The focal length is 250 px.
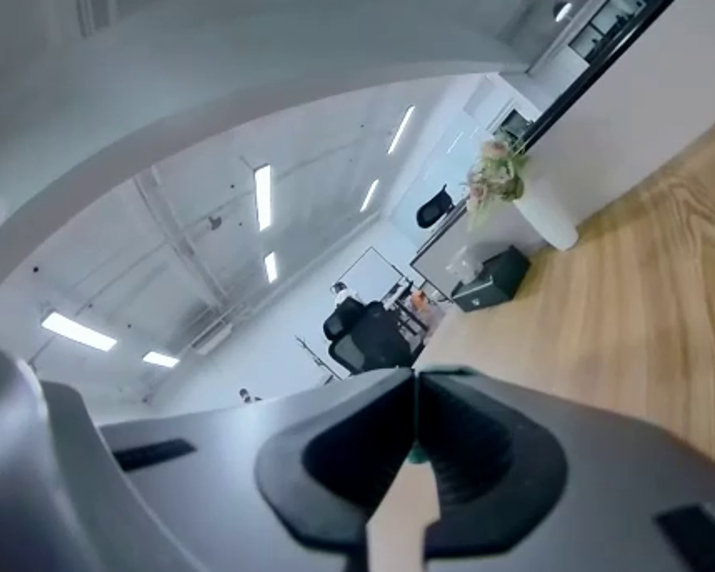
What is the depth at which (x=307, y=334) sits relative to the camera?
5683mm

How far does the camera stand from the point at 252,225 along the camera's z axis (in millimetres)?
4370

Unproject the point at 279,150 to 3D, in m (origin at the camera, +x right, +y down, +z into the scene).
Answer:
(-1.218, -1.907, 3.371)

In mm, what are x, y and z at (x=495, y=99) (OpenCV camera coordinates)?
(2427, -3430, 3347)

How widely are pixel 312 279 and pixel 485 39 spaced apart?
6.124m

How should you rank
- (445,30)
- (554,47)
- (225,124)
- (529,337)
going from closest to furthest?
(529,337) → (225,124) → (445,30) → (554,47)

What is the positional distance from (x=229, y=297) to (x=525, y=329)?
5.761 m

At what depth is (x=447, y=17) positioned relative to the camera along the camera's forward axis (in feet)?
7.247

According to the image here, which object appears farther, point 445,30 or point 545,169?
point 445,30

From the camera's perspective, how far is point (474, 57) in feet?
7.133

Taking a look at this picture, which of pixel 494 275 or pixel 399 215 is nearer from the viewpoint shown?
pixel 494 275

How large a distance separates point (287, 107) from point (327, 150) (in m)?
3.045

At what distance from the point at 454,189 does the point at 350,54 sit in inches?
154.69

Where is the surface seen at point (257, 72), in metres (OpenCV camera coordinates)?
(-0.607, -1.101, 1.065)

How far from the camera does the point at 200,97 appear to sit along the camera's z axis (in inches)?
36.68

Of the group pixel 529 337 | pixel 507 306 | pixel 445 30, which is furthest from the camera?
pixel 445 30

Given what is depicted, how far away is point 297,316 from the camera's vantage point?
5.759 metres

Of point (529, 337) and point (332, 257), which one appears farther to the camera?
point (332, 257)

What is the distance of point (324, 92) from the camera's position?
1374 mm

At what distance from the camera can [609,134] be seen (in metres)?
0.284

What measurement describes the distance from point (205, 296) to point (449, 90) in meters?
6.091

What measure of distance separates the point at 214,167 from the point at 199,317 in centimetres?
333.4

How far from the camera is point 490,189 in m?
0.444
